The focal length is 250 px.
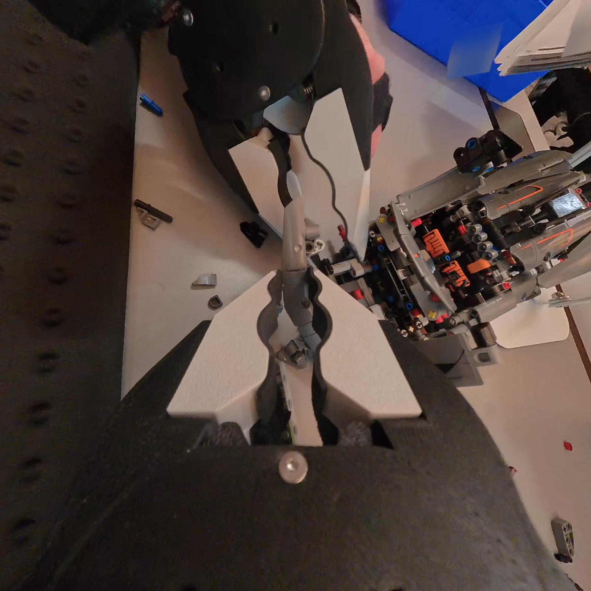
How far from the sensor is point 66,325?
4.78 inches

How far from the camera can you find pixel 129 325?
0.485ft

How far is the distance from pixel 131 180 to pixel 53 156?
0.124 feet

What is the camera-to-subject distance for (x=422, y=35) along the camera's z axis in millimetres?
370

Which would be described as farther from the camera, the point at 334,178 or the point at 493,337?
the point at 334,178

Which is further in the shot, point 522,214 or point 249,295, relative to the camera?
point 522,214

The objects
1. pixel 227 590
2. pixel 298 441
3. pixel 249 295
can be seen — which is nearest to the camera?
pixel 227 590

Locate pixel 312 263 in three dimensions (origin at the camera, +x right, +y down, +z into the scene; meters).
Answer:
(0.013, -0.025, 0.194)

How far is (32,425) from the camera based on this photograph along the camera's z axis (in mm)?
107

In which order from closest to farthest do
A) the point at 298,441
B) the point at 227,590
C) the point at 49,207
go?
1. the point at 227,590
2. the point at 49,207
3. the point at 298,441

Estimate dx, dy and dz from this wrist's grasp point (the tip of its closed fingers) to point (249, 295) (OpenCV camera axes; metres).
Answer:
(-0.020, 0.015, -0.045)

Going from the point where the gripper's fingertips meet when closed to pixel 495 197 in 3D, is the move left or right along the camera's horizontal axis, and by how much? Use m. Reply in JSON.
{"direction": "right", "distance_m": 0.168}

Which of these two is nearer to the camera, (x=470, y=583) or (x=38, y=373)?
(x=470, y=583)

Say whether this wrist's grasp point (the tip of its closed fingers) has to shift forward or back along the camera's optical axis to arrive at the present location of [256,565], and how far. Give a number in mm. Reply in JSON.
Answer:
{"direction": "back", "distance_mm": 114}

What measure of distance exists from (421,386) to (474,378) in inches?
2.52

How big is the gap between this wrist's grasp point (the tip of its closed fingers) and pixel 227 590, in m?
0.130

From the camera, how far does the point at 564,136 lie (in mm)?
1438

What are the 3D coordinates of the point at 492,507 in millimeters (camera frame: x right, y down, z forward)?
(38, 41, 47)

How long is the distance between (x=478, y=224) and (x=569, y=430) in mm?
265

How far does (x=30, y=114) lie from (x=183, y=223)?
0.094m

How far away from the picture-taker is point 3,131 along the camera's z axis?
0.132m

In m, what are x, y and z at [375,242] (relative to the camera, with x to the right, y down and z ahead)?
(0.062, -0.041, 0.194)

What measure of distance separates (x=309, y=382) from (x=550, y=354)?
317mm

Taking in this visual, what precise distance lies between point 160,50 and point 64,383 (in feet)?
0.863

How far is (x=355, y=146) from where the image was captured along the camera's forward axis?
5.19 inches

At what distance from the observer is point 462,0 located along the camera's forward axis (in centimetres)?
32.9

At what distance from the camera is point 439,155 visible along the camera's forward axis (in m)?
0.327
